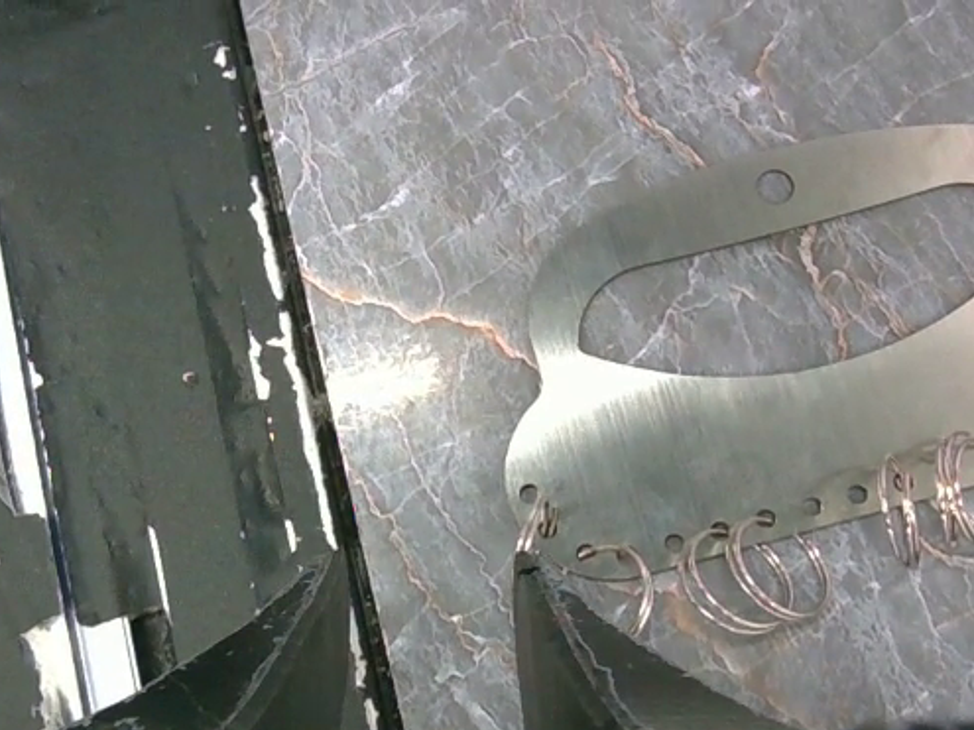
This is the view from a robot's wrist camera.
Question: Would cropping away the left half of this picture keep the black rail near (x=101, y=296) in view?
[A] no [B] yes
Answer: A

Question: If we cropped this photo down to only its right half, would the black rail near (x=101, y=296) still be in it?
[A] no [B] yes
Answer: A

